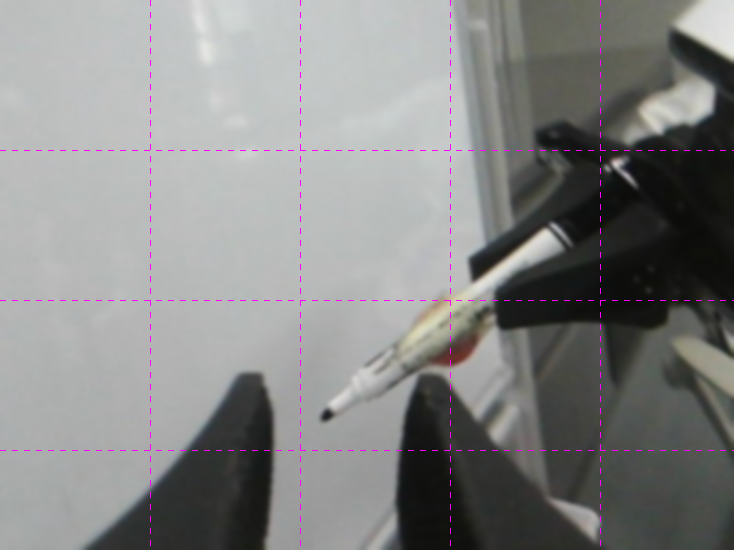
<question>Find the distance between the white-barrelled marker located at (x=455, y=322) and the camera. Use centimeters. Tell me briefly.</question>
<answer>The white-barrelled marker located at (x=455, y=322) sits about 32.2 cm away.</answer>
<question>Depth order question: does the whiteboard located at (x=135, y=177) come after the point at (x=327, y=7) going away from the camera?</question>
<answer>No.</answer>
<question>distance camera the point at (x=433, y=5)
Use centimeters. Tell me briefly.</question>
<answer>Around 59.0 cm.</answer>
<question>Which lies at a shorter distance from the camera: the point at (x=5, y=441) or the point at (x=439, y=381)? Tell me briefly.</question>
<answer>The point at (x=439, y=381), it seems.</answer>
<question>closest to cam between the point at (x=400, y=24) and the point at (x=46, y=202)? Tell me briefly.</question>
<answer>It's the point at (x=46, y=202).</answer>
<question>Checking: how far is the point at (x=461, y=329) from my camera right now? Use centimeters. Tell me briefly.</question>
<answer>32.3 cm or so.</answer>
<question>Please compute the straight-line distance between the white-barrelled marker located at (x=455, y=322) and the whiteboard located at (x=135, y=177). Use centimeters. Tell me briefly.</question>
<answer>~15.8 cm</answer>
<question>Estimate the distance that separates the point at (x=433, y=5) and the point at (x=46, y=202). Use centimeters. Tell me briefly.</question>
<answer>About 38.0 cm.</answer>
